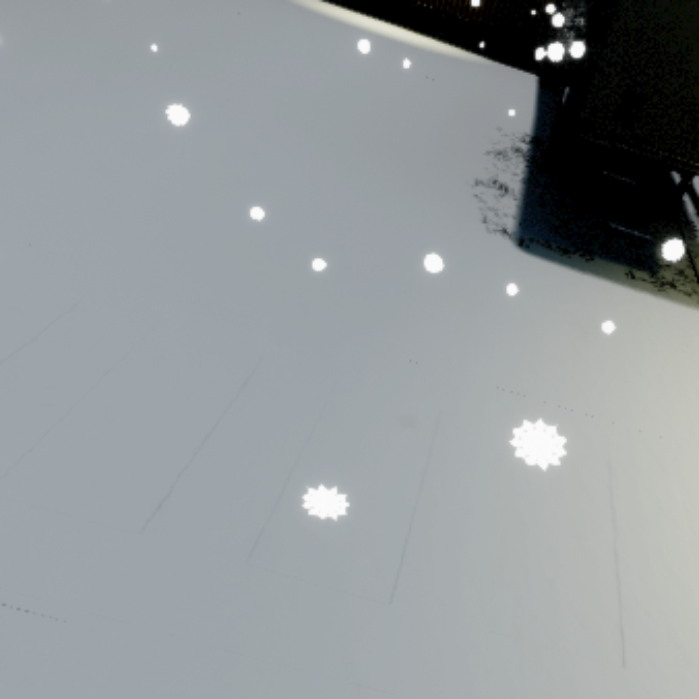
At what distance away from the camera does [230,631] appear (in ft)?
10.9

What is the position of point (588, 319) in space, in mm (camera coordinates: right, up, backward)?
(2575, 308, -6861)

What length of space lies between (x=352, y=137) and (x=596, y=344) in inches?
203

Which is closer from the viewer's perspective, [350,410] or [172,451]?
[172,451]

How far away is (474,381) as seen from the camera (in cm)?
551

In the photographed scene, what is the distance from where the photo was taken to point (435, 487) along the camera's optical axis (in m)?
4.40

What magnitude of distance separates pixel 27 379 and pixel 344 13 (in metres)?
18.7

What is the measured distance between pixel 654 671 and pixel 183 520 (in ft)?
9.34

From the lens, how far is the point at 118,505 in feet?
12.8

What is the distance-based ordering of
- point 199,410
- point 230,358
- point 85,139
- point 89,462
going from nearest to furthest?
point 89,462 < point 199,410 < point 230,358 < point 85,139

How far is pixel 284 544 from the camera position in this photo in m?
3.81

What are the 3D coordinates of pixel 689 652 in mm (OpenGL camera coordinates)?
(2047, -1829, -3506)

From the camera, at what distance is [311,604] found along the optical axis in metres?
3.51

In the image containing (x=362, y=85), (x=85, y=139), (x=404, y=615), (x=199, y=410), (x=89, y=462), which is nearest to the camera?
(x=404, y=615)

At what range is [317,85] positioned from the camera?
1174 cm

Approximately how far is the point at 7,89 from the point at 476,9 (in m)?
16.0

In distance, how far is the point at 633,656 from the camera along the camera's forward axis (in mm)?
3442

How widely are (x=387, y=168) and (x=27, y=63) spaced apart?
451 cm

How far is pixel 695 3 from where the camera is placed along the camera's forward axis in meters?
6.40

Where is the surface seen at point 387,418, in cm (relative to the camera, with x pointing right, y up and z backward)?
(31, -54, -491)

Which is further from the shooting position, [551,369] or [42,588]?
[551,369]

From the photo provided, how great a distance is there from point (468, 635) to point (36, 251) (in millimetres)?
4601

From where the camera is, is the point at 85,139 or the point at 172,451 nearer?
the point at 172,451
